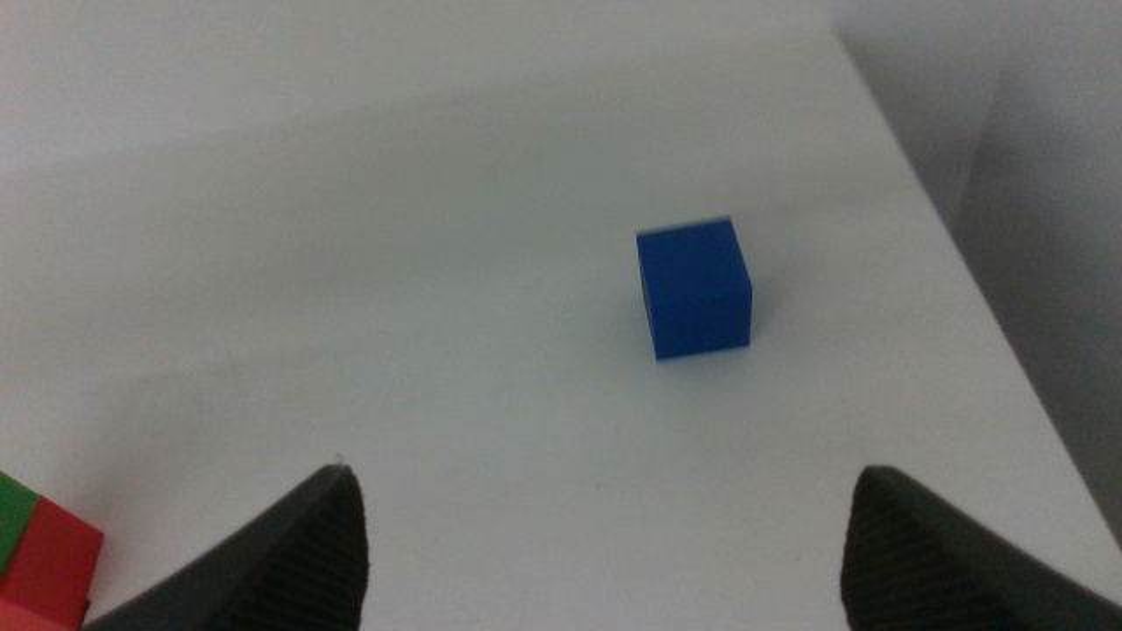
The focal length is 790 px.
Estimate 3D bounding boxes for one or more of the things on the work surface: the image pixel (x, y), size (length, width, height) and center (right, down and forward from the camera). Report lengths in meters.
1. blue cube: [696, 286], [0.049, 0.047, 0.058], [0.067, -0.008, 0.406] m

